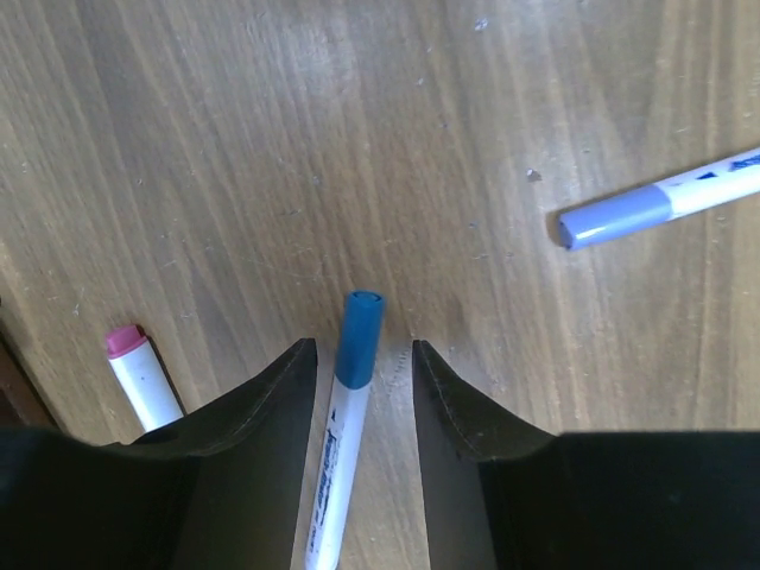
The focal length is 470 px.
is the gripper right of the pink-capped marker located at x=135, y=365 Yes
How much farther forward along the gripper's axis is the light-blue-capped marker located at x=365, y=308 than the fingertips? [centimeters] About 0.9 cm
